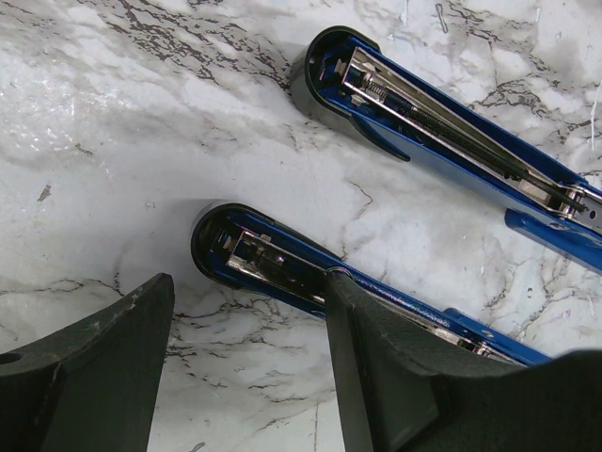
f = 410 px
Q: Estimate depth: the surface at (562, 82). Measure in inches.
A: About 8.4 in.
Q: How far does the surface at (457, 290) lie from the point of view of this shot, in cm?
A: About 21.3 cm.
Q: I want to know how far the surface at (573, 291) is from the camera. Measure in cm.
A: About 24.9 cm.
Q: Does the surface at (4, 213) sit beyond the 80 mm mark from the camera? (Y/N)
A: Y.
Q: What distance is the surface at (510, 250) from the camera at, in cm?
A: About 22.2 cm.
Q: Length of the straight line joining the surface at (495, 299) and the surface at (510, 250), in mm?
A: About 28 mm.
